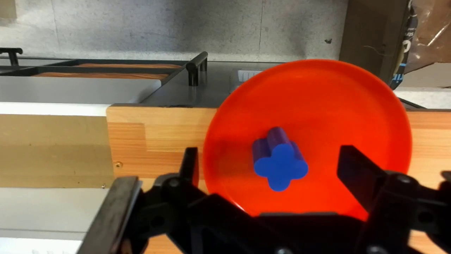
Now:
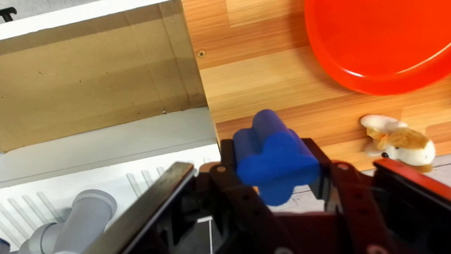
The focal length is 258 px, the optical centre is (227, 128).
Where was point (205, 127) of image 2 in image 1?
hidden
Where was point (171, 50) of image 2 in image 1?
hidden
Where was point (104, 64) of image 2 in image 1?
[55, 136]
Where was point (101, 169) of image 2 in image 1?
[10, 240]
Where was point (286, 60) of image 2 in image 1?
hidden
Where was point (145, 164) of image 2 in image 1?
[53, 245]
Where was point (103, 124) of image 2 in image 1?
[41, 185]
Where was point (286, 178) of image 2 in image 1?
moved
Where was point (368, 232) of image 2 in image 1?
on the gripper
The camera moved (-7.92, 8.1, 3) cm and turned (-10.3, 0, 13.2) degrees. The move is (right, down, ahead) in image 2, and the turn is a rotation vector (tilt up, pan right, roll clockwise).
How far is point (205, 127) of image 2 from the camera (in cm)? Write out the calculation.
Match in image 1: hidden, so can't triangulate
Estimated depth ≈ 31.9 cm
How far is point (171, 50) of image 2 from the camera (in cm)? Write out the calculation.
Match in image 1: hidden, so can't triangulate
Estimated depth ≈ 32.0 cm
